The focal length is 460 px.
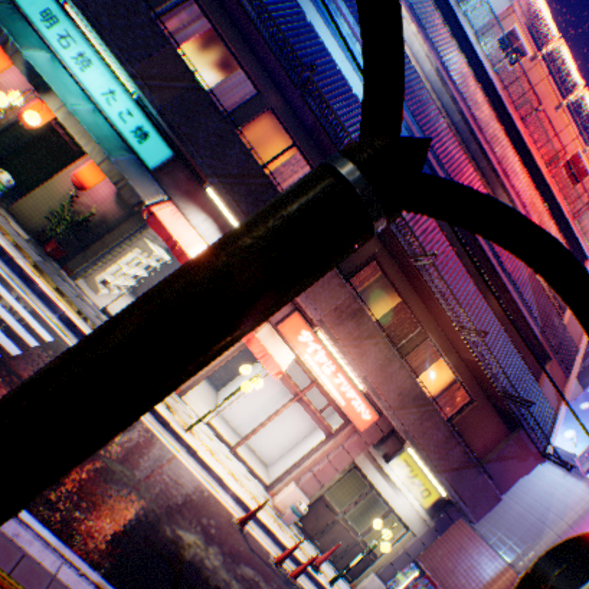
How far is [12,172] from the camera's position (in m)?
15.9

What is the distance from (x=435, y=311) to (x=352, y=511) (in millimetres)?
8481

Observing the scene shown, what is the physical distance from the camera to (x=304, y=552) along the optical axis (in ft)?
39.3

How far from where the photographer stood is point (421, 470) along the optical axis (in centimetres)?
1346

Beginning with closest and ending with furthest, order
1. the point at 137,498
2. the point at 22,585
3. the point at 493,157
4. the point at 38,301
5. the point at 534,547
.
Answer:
the point at 22,585 < the point at 137,498 < the point at 38,301 < the point at 534,547 < the point at 493,157

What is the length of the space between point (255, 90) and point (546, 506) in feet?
56.7

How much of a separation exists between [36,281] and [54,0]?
6.58 metres

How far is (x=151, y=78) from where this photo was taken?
11.5 meters

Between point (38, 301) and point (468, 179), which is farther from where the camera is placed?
point (468, 179)

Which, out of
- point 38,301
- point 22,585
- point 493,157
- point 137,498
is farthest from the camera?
point 493,157

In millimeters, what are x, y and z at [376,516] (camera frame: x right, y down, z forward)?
(3017, 8116, 15742)

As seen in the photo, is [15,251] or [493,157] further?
[493,157]

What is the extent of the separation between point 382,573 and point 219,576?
26.8ft

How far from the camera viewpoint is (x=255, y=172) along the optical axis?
11.9m

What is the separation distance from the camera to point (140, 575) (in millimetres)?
5824

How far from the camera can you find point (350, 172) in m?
0.85

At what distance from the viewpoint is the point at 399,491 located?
13.3 m

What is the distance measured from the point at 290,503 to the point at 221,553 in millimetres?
5014

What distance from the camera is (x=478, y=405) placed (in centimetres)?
1413

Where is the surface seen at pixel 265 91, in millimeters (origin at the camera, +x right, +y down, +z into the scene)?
(-623, -5275, 13203)

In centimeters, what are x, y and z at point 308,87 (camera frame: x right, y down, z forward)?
(44, -468, 1130)

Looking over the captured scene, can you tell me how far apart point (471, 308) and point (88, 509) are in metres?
11.0

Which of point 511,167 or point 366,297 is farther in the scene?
point 511,167
